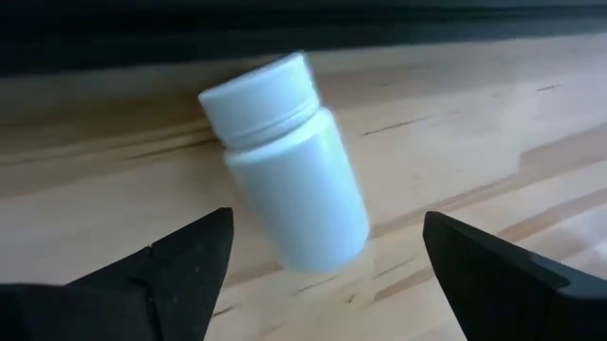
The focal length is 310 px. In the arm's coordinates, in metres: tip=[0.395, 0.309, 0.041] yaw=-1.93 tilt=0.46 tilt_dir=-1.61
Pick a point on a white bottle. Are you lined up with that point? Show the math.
White bottle: pixel (289, 161)
Where the gripper would land: (334, 227)
Gap right in the picture ≈ -0.017 m
Gap up in the picture ≈ 0.026 m
Picture right, in the arm's axes = (cos(yaw), sin(yaw)) = (cos(-1.93), sin(-1.93)) = (-0.352, -0.936)
Picture up, in the arm's axes = (-sin(yaw), cos(yaw)) = (0.936, -0.352)
Move = gap right × picture right + gap up × picture up = -0.017 × (-0.352, -0.936) + 0.026 × (0.936, -0.352) = (0.030, 0.007) m
Goal = tip + move = (0.395, 0.309) + (0.030, 0.007) = (0.425, 0.316) m
Length of the move = √(0.030² + 0.007²) = 0.031 m
Lined up (within 0.02 m)? 0.031 ≥ 0.02, so no
